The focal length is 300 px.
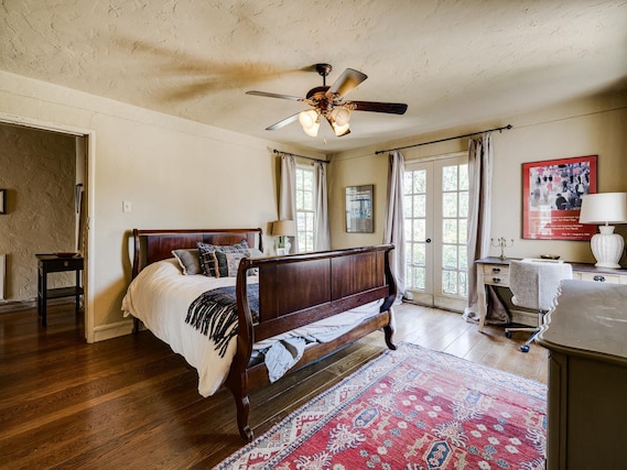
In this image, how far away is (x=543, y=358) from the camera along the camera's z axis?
2.70 metres

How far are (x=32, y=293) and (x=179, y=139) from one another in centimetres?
329

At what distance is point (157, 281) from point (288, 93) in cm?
223

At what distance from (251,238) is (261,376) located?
104 inches

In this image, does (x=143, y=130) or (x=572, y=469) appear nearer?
(x=572, y=469)

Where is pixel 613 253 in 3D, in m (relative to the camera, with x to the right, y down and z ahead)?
(2.79, 0.17, 2.82)

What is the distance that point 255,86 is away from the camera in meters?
2.80

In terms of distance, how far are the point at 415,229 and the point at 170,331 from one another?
3.51 m

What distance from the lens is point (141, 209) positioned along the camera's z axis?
3433mm

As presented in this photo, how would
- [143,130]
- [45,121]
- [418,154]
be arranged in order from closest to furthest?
[45,121], [143,130], [418,154]

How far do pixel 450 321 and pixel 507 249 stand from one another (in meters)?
1.12

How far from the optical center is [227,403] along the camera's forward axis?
206cm

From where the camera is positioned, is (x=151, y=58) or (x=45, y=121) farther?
(x=45, y=121)

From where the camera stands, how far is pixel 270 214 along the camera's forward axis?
4.68 meters

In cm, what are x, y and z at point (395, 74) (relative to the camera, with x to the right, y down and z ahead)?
(70, -139, 260)

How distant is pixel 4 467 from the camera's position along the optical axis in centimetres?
150

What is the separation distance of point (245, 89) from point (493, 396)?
3271mm

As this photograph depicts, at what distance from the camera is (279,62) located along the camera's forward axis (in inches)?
93.7

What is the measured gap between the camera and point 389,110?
7.45 feet

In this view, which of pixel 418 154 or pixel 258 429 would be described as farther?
pixel 418 154

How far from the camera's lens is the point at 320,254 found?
218 cm

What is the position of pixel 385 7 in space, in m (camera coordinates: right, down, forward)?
(0.42, -1.35, 1.79)

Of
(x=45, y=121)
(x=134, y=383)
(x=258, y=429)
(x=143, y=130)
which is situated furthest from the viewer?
(x=143, y=130)
